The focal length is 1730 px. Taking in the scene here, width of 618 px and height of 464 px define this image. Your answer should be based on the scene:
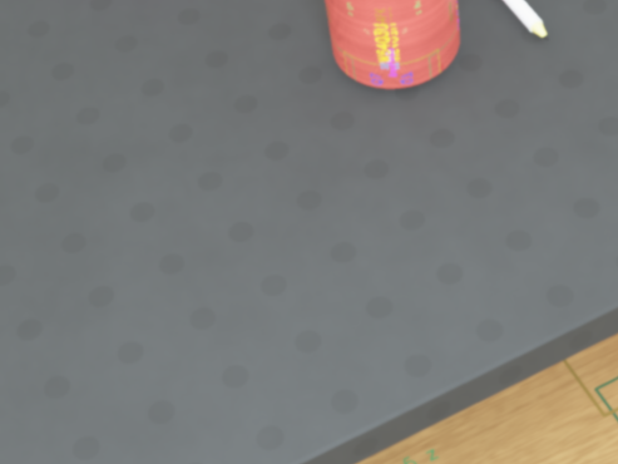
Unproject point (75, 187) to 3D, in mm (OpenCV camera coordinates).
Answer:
(-141, -27, 1045)

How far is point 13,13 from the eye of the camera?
3.756 ft

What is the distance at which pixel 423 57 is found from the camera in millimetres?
1039

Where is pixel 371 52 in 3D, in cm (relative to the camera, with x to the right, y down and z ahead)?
(3.8, -10.8, 103.3)

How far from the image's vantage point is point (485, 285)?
3.167 feet

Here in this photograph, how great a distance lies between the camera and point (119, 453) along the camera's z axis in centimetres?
92.7

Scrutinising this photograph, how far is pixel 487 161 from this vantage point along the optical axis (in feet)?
3.344

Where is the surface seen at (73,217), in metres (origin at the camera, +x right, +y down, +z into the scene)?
(-0.141, -0.009, 1.031)

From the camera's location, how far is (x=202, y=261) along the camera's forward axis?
99.9 cm

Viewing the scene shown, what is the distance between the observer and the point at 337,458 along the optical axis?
0.925 meters

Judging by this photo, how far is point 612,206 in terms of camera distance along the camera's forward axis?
3.242ft

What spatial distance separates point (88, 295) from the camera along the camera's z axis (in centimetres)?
99.4
